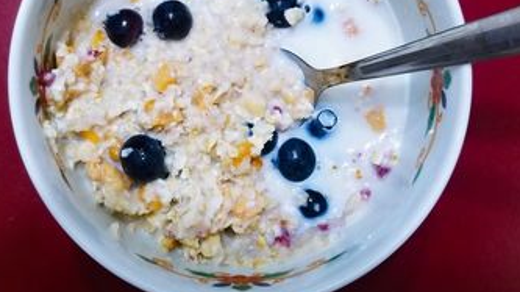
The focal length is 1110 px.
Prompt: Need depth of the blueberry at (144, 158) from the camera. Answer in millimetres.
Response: 374 mm

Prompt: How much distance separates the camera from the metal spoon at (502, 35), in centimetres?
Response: 34.6 cm

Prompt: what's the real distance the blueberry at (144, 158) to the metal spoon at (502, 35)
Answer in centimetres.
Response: 12.5 cm

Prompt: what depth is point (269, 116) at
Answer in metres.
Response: 0.392 m

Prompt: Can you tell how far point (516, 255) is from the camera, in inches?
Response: 17.1 in

